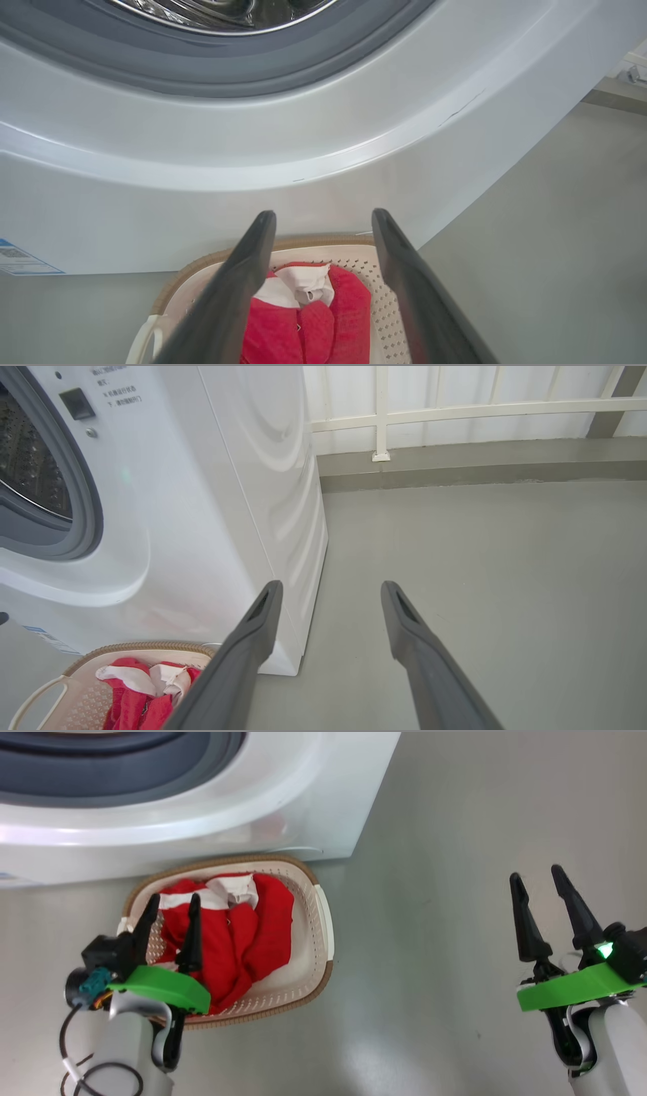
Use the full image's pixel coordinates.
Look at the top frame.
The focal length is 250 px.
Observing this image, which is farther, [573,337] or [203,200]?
[573,337]

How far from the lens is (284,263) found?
1.083 ft

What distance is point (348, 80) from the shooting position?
0.184 meters

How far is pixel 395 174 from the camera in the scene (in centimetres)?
25.0

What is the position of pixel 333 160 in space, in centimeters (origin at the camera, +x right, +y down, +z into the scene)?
(0.9, -1.4, 23.9)

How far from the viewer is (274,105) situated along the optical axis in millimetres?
195

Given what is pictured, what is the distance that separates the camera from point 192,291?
26.2 cm

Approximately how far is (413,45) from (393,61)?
0.016 meters

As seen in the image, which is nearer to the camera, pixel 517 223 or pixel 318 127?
pixel 318 127

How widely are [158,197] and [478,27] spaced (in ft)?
0.976

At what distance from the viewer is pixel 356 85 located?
18.8 cm

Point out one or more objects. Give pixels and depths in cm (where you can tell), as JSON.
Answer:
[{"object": "blue label", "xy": [20, 258]}, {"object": "grey rubber ring", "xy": [202, 76]}, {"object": "clothes", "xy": [313, 323], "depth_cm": 30.4}]

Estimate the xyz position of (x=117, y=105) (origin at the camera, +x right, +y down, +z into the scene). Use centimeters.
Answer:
(-15.2, -5.1, 17.5)

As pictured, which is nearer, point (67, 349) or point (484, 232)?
point (67, 349)

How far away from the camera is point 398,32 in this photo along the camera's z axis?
0.158 meters

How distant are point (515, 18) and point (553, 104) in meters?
0.092

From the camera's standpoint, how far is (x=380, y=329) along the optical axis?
0.349 metres

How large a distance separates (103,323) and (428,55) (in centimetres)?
52.6
